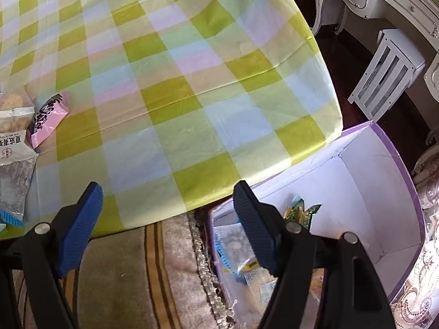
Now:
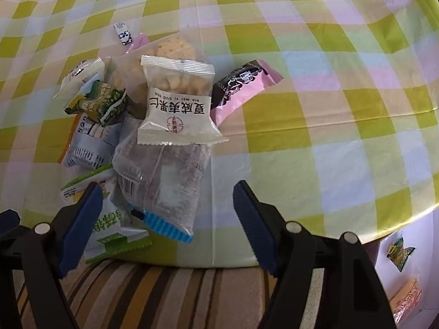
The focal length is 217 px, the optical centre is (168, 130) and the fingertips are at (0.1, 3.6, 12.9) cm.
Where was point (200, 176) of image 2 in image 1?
[22, 181]
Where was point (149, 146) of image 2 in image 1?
out of view
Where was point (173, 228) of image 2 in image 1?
[13, 218]
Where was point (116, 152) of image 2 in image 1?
out of view
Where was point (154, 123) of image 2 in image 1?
out of view
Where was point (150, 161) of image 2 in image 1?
out of view
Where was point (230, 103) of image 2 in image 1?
[43, 130]
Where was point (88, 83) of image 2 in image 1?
out of view
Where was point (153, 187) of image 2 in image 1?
out of view
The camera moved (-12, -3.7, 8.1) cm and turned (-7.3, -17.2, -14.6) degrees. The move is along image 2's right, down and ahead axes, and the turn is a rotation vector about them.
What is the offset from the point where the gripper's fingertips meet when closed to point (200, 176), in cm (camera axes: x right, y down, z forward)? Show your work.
Same point in image 1: (22, 181)
Lens distortion: too large to triangulate
Depth: about 14.8 cm
Right of the camera = (x - centre x) * depth / focal length = (200 - 168) * 14.8 / 217 = 2.2 cm
Down from the camera = (y - centre y) * depth / focal length = (176 - 130) * 14.8 / 217 = 3.1 cm
Offset = (right, down, depth) - fingertips = (2.2, 3.1, 14.8) - (0.1, 3.6, 12.9) = (2.1, -0.5, 1.9) cm
Would the fingertips close on that exact spot? no
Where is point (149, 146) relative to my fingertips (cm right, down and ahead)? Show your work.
Same point in image 1: out of view, so can't triangulate
Depth: about 14.3 cm
Right of the camera = (x - centre x) * depth / focal length = (149 - 168) * 14.3 / 217 = -1.3 cm
Down from the camera = (y - centre y) * depth / focal length = (146 - 130) * 14.3 / 217 = 1.1 cm
Offset = (right, down, depth) - fingertips = (-1.3, 1.1, 14.3) - (0.1, 3.6, 12.9) = (-1.4, -2.5, 1.4) cm
Would the fingertips close on that exact spot? no
